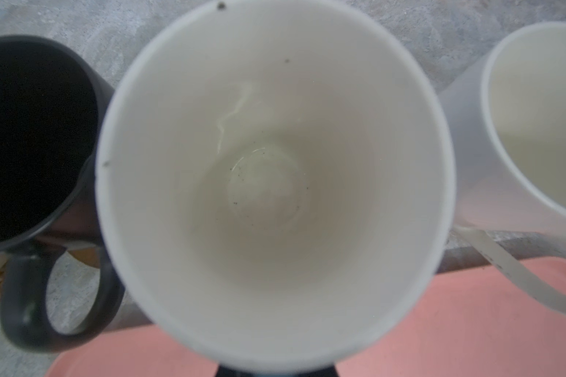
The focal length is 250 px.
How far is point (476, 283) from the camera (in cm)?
17.7
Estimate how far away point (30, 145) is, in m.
0.134
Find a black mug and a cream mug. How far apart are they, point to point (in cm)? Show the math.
Black mug: pixel (17, 99), depth ≈ 11.6 cm
Cream mug: pixel (534, 107), depth ≈ 13.4 cm
Offset across the image ≈ 26.4 cm
Depth offset = 13.4 - 11.6 = 1.8 cm
Straight-line distance = √(offset across the image² + depth offset²) = √(26.4² + 1.8²) = 26.5 cm
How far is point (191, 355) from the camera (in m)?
0.166
